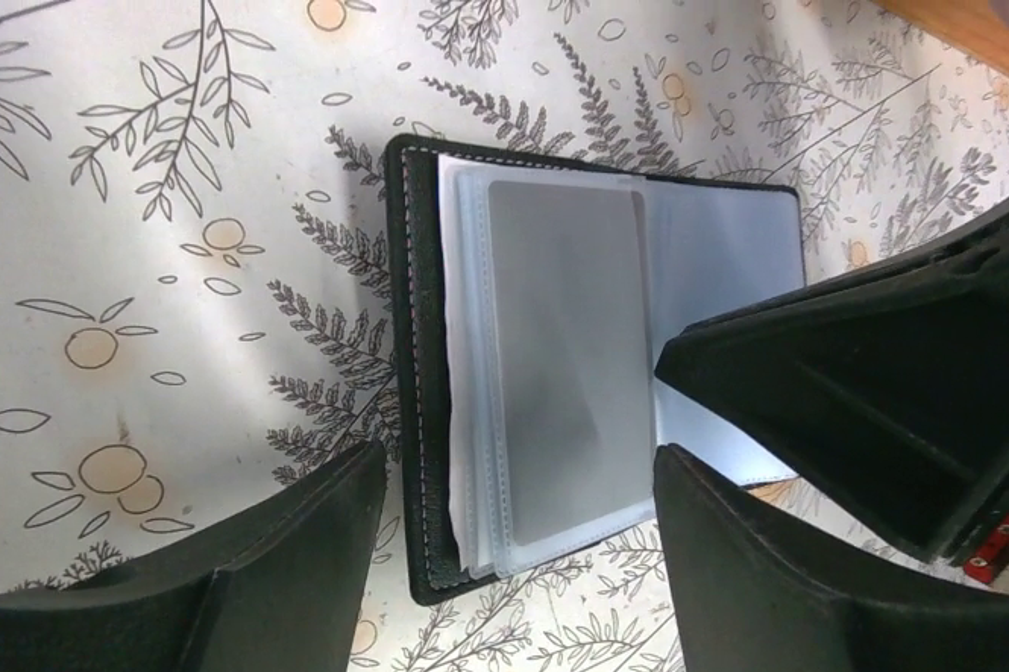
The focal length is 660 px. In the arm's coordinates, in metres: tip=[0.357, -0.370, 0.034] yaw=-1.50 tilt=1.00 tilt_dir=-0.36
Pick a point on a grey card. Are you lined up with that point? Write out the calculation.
Grey card: at (566, 364)
Spot straight below the gripper: (514, 451)
Offset right in the picture: about 0.017 m
Offset up in the picture: about 0.021 m
Picture right, in the arm's axes = (cos(yaw), sin(yaw)) = (cos(-1.50), sin(-1.50)) = (0.071, -0.997)
Picture up, in the arm's axes = (-sin(yaw), cos(yaw)) = (0.997, 0.071)
Move = offset right * picture right + offset up * picture up = 0.017 * (0.071, -0.997) + 0.021 * (0.997, 0.071) = (0.022, -0.015) m
Goal = tip + move = (0.357, -0.370) + (0.022, -0.015) = (0.379, -0.385) m
Length of the move = sqrt(0.022^2 + (-0.015)^2) = 0.027 m
Lined up (within 0.02 m)? 0.027 >= 0.02, so no
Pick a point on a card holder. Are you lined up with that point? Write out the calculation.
Card holder: at (414, 349)
Spot straight below the gripper: (514, 451)
Offset right in the picture: about -0.023 m
Offset up in the picture: about 0.024 m
Picture right, in the arm's axes = (cos(yaw), sin(yaw)) = (cos(-1.50), sin(-1.50)) = (0.071, -0.997)
Picture up, in the arm's axes = (-sin(yaw), cos(yaw)) = (0.997, 0.071)
Move = offset right * picture right + offset up * picture up = -0.023 * (0.071, -0.997) + 0.024 * (0.997, 0.071) = (0.022, 0.025) m
Goal = tip + move = (0.357, -0.370) + (0.022, 0.025) = (0.379, -0.345) m
Length of the move = sqrt(0.022^2 + 0.025^2) = 0.033 m
Lined up (within 0.02 m)? 0.033 >= 0.02, so no
